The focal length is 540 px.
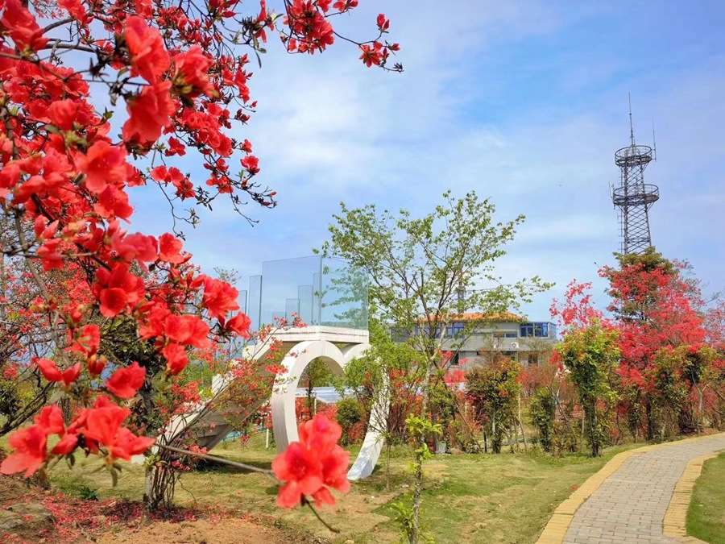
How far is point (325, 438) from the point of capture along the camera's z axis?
1034 mm

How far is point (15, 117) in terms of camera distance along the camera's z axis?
127 cm

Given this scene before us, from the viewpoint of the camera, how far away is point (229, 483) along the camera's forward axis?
27.4 feet

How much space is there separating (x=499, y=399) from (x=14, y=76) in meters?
12.9

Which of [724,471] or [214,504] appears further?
[724,471]

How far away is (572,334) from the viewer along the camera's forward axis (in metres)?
12.0

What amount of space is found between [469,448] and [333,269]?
7202mm

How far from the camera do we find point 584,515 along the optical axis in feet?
18.9

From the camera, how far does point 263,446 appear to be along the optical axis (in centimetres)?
1376

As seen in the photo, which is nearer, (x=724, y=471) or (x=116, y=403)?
(x=116, y=403)

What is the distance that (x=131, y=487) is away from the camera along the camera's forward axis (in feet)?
25.1

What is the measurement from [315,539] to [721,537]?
12.5 ft

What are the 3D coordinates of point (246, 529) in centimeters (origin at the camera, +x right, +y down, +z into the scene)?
(-119, 264, 552)

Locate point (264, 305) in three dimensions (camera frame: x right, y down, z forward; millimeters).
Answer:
(-1771, 612, 9742)

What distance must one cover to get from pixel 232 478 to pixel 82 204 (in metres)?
7.99

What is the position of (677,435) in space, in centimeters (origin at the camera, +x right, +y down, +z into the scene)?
(758, 394, 1297)

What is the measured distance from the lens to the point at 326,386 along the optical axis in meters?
13.9

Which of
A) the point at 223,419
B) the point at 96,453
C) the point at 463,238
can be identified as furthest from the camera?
the point at 223,419

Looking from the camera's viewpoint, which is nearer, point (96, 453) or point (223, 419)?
point (96, 453)

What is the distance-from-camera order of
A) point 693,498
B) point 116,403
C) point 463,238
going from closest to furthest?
point 116,403 → point 693,498 → point 463,238

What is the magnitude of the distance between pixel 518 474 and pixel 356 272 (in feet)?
14.7

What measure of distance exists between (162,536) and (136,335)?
171 inches

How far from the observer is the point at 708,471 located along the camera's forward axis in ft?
26.4
